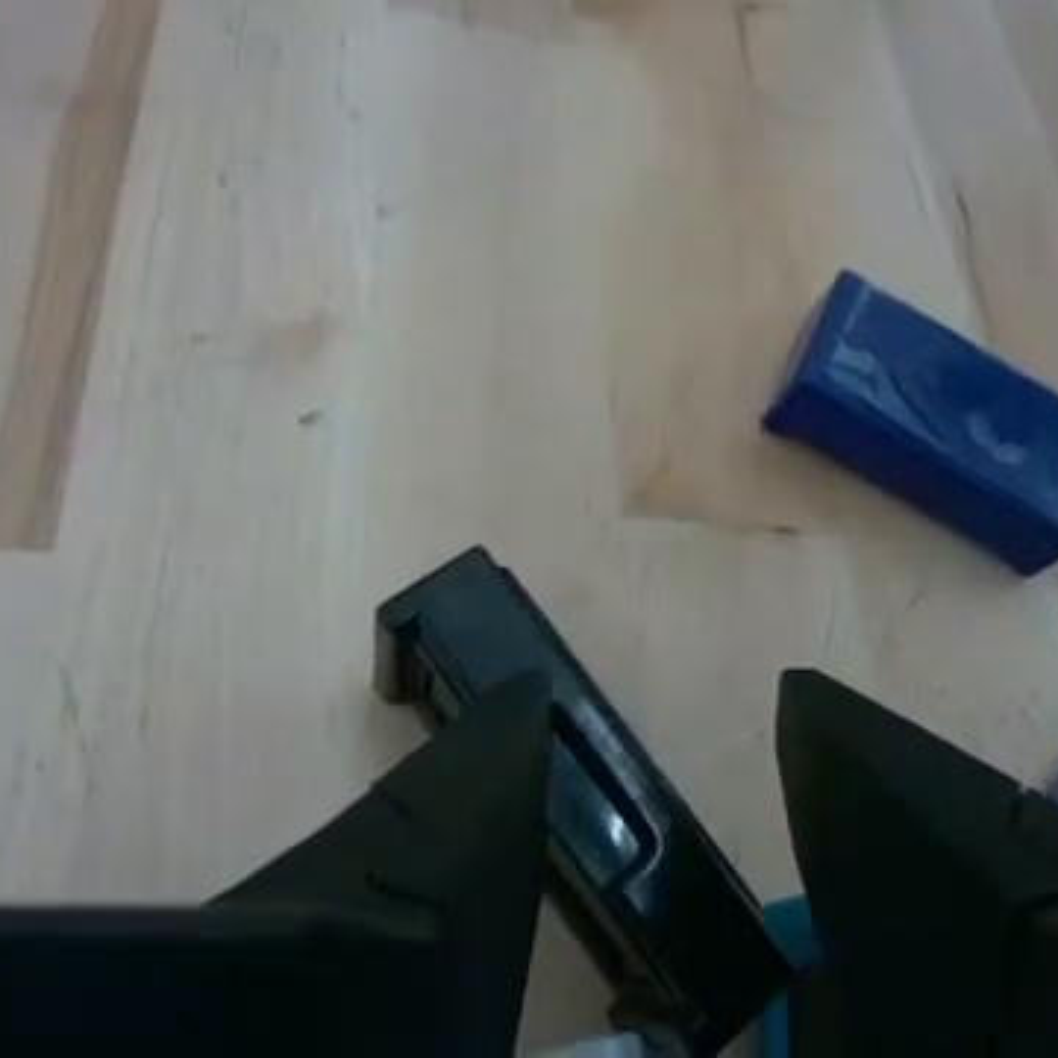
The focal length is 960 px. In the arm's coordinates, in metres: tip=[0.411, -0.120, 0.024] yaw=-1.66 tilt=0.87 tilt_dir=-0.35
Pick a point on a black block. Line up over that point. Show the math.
Black block: pixel (574, 792)
Where the gripper would land: (639, 729)
Error right in the picture ≈ -0.008 m
Error up in the picture ≈ -0.009 m
Picture right, in the arm's axes = (cos(yaw), sin(yaw)) = (cos(-1.66), sin(-1.66)) = (-0.089, -0.996)
Picture up, in the arm's axes = (-sin(yaw), cos(yaw)) = (0.996, -0.089)
Move = error right × picture right + error up × picture up = -0.008 × (-0.089, -0.996) + (-0.009) × (0.996, -0.089) = (-0.008, 0.009) m
Target = tip + move = (0.411, -0.120) + (-0.008, 0.009) = (0.403, -0.111) m
Distance to move = √((-0.008)² + 0.009²) = 0.012 m
Lined up before the move (within 0.02 m)? 0.012 < 0.02, so yes
